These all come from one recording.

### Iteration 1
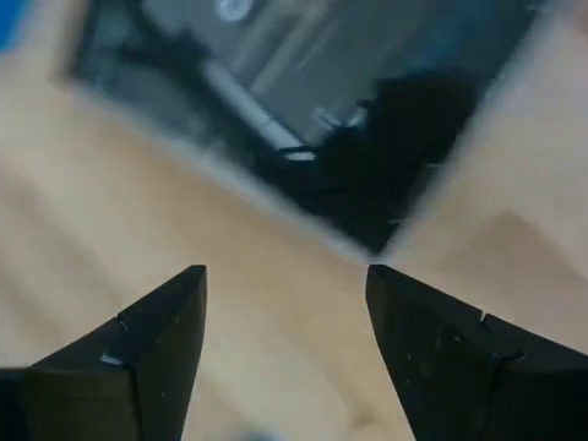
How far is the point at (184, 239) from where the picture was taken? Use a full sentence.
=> Seen from the camera, the point at (184, 239) lies at a depth of 6.7 inches.
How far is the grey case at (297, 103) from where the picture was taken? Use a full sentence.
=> Relative to the camera, the grey case at (297, 103) sits at a depth of 5.6 inches.
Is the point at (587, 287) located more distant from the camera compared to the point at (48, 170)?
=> no
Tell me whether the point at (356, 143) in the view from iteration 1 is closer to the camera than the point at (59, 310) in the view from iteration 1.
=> yes
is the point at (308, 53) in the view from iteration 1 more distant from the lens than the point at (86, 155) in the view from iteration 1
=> no

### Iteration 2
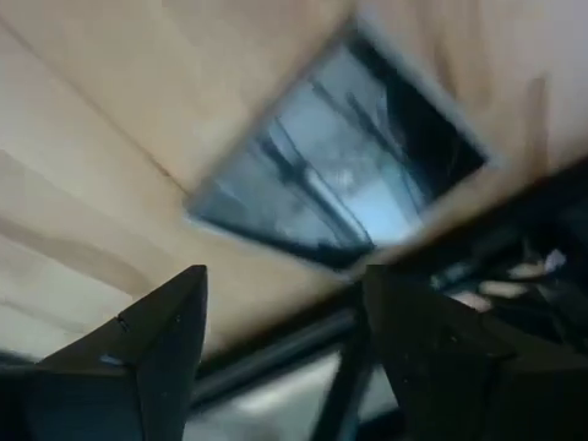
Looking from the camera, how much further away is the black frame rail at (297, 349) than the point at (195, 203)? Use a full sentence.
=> The additional distance from the camera to the black frame rail at (297, 349), beyond the point at (195, 203), is 4.4 inches.
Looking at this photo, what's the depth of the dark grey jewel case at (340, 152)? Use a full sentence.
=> The dark grey jewel case at (340, 152) lies at roughly 8.9 inches from the camera.

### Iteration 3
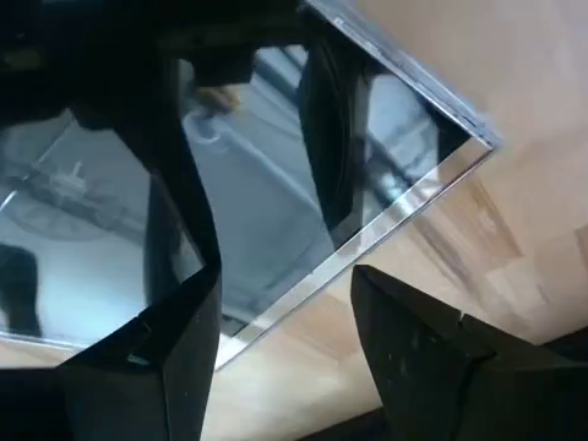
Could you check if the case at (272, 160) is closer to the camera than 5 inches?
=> yes
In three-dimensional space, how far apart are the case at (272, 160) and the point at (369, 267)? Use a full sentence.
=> The Euclidean distance from the case at (272, 160) to the point at (369, 267) measures 1.5 inches.

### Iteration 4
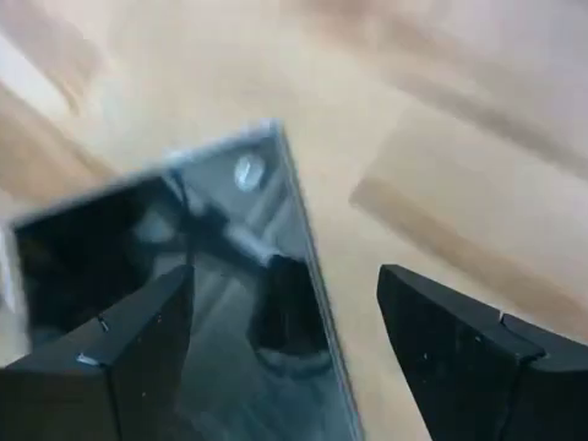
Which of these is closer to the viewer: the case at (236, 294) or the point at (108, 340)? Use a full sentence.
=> Of the point at (108, 340) and the case at (236, 294), the one nearer the lens is the point at (108, 340).
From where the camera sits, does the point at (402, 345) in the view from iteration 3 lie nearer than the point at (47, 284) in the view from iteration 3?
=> yes
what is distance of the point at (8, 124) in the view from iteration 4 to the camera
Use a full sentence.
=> The depth of the point at (8, 124) in the view from iteration 4 is 8.0 inches.
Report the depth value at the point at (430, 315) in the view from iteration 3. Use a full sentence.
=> The camera's distance to the point at (430, 315) in the view from iteration 3 comes out to 3.1 inches.
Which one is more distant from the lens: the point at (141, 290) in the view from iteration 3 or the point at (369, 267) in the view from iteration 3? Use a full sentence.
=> Seen from the camera, of the point at (141, 290) in the view from iteration 3 and the point at (369, 267) in the view from iteration 3 the further one is the point at (141, 290) in the view from iteration 3.
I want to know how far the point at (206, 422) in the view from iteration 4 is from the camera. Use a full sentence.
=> Relative to the camera, the point at (206, 422) in the view from iteration 4 sits at a depth of 6.6 inches.
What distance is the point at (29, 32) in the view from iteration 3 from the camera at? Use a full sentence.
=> Seen from the camera, the point at (29, 32) in the view from iteration 3 lies at a depth of 2.8 inches.
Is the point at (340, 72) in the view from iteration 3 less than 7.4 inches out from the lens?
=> yes
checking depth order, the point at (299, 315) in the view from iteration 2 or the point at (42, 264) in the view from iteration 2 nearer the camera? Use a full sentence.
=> Out of the point at (299, 315) in the view from iteration 2 and the point at (42, 264) in the view from iteration 2, closest to the camera is the point at (42, 264) in the view from iteration 2.
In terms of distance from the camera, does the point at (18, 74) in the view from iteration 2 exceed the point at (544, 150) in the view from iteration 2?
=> no
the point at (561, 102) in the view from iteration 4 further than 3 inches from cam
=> yes
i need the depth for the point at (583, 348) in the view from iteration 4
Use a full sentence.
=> The depth at the point at (583, 348) in the view from iteration 4 is 2.7 inches.
